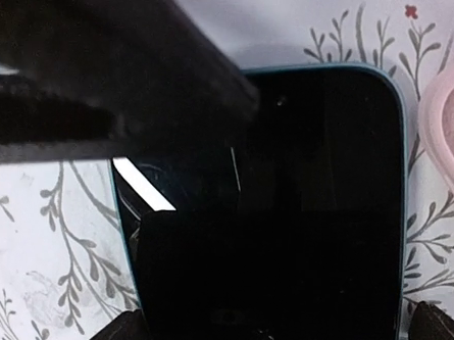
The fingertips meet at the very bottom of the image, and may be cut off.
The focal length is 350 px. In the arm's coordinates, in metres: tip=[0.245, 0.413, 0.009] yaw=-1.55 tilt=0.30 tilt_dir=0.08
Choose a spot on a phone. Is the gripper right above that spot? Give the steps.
Phone: pixel (264, 236)
Where the gripper would land: (278, 330)
Offset right in the image ≈ -0.002 m
Offset up in the image ≈ 0.032 m
Image right, in the arm's axes = (cos(yaw), sin(yaw)) = (cos(-1.55), sin(-1.55)) = (0.021, -1.000)
Image up, in the arm's axes = (-sin(yaw), cos(yaw)) = (1.000, 0.021)
Move = offset right × image right + offset up × image up = -0.002 × (0.021, -1.000) + 0.032 × (1.000, 0.021) = (0.032, 0.003) m
Goal = tip + move = (0.245, 0.413) + (0.032, 0.003) = (0.277, 0.416) m
Length of the move = √(0.032² + 0.003²) = 0.032 m
Lined up (within 0.02 m)? 0.032 ≥ 0.02, so no
